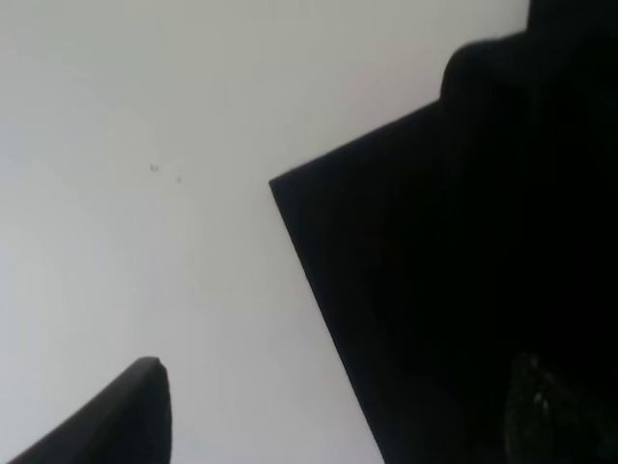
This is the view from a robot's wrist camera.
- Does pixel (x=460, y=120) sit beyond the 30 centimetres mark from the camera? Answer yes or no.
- No.
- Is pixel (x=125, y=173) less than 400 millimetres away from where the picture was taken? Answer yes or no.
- Yes.
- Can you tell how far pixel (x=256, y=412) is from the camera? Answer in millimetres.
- 225 millimetres.
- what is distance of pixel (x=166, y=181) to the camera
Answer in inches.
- 8.5 inches.
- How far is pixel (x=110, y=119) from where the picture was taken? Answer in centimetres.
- 21.3 centimetres.
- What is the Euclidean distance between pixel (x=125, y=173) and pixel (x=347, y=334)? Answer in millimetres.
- 101 millimetres.
